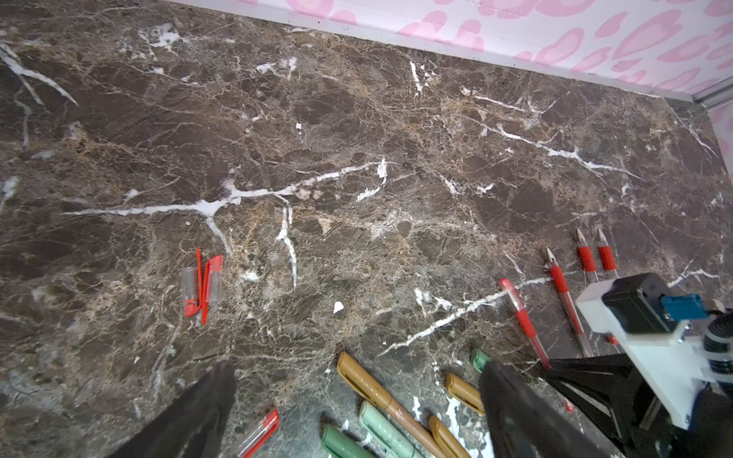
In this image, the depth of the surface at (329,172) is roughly 0.264 meters.
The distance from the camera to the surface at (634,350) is 0.183 meters.
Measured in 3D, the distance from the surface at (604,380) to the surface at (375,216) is 0.246 meters.
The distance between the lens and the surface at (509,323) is 0.286 meters.
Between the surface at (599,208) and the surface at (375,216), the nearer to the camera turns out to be the surface at (375,216).
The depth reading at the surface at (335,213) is 0.257 meters.
